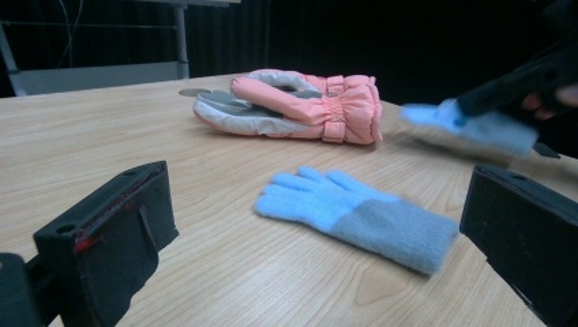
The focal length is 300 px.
Looking through the camera, the spot at (341, 250) is about 186 millimetres away.
The range from the camera to the spot at (432, 259) is 166 millimetres.
Looking at the spot at (307, 115) and the spot at (416, 237), the camera sits closer to the spot at (416, 237).
